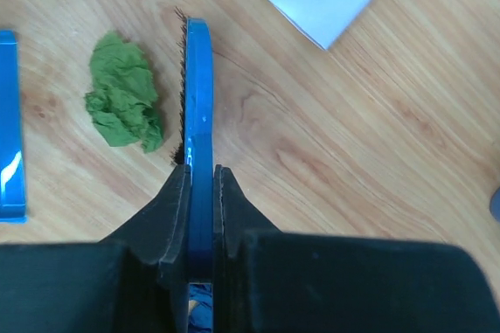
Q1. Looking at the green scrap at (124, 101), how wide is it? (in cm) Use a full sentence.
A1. The width across the green scrap at (124, 101) works out to 4.6 cm.

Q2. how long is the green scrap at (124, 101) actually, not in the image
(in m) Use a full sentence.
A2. The actual length of the green scrap at (124, 101) is close to 0.075 m.

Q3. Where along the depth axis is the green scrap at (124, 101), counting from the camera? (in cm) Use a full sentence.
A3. In camera coordinates, the green scrap at (124, 101) has a depth of 23.6 cm.

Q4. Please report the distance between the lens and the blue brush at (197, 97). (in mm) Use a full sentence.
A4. The blue brush at (197, 97) sits 134 mm from the camera.

